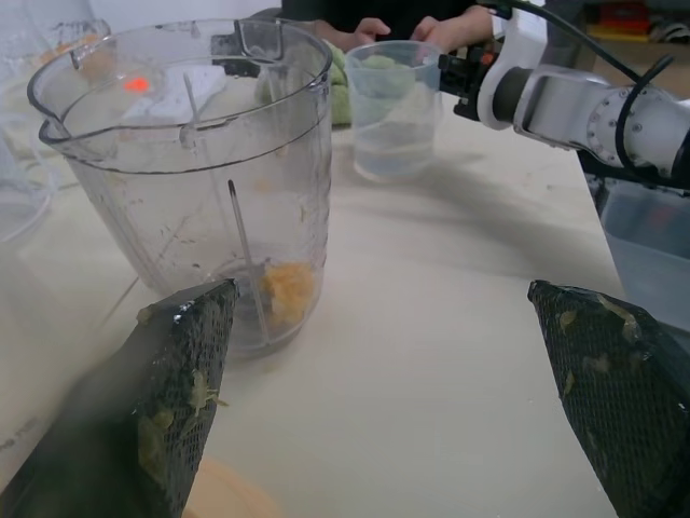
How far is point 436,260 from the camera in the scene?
0.348 metres

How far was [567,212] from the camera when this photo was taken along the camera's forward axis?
1.290 ft

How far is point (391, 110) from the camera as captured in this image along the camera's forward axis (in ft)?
1.274

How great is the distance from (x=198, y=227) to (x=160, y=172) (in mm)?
32

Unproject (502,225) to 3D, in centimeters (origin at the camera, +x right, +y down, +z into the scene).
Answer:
(14.2, -3.2, 37.9)

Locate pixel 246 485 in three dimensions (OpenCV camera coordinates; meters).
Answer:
(-0.049, 0.113, 0.211)

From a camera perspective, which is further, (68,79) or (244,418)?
(244,418)

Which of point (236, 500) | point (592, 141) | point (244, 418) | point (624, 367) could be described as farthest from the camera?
point (592, 141)

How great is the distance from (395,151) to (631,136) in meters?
0.199

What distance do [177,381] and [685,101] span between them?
35.7cm

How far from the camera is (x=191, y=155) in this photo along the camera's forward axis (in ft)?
0.518

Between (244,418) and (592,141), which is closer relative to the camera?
(244,418)

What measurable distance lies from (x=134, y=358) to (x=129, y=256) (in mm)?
171

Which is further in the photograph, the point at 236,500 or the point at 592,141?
the point at 592,141

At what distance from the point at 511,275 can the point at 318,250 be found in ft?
0.537

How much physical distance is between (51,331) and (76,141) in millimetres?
135

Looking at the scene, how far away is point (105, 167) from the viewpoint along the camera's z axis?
161 millimetres

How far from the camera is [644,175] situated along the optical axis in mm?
301

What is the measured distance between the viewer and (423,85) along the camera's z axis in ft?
1.246

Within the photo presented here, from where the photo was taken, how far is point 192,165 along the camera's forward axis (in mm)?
161

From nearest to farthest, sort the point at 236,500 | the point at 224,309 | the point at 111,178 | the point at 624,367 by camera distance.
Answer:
the point at 624,367
the point at 224,309
the point at 111,178
the point at 236,500

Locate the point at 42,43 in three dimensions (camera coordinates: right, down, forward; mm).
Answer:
(-325, -234, 452)

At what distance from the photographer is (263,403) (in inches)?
10.33
